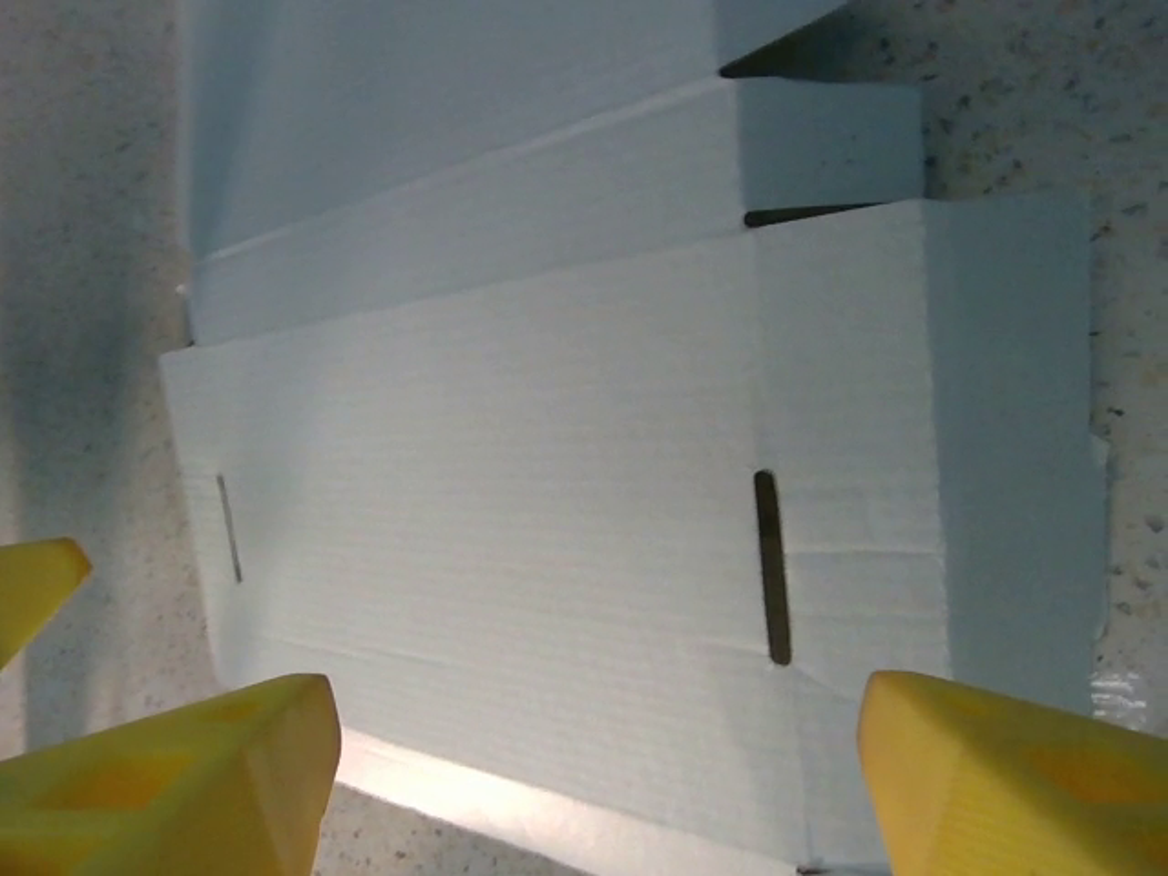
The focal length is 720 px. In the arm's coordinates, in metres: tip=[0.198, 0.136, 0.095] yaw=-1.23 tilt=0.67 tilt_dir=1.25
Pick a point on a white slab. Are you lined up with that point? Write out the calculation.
White slab: pixel (493, 497)
Where the gripper would land if lowered straight down: (757, 597)
Offset right in the image ≈ -0.069 m
Offset up in the image ≈ 0.016 m
Image right, in the arm's axes = (cos(yaw), sin(yaw)) = (cos(-1.23), sin(-1.23)) = (0.334, -0.942)
Image up, in the arm's axes = (-sin(yaw), cos(yaw)) = (0.942, 0.334)
Move = offset right × image right + offset up × image up = -0.069 × (0.334, -0.942) + 0.016 × (0.942, 0.334) = (-0.008, 0.070) m
Target = tip + move = (0.198, 0.136) + (-0.008, 0.070) = (0.190, 0.206) m
Distance to move = √((-0.008)² + 0.070²) = 0.070 m
Lined up (within 0.02 m)? 0.070 ≥ 0.02, so no
